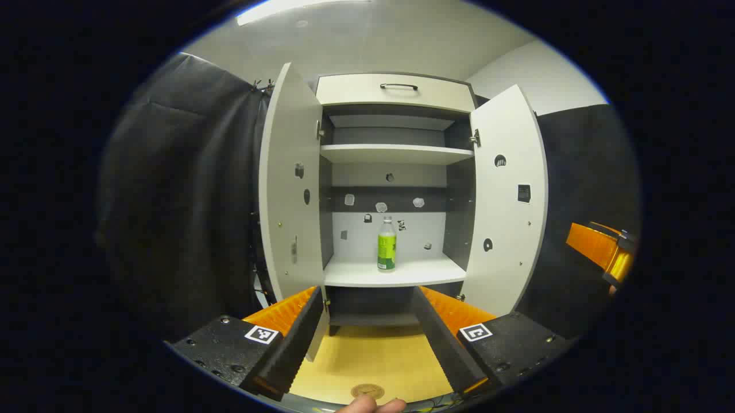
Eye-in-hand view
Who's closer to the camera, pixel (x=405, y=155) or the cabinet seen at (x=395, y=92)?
the cabinet seen at (x=395, y=92)
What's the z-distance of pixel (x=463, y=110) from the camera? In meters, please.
0.42 m
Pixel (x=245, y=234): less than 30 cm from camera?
no
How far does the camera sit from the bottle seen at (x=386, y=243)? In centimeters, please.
57 cm
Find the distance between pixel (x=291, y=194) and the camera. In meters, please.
0.32 m
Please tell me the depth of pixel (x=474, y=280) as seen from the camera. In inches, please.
17 in
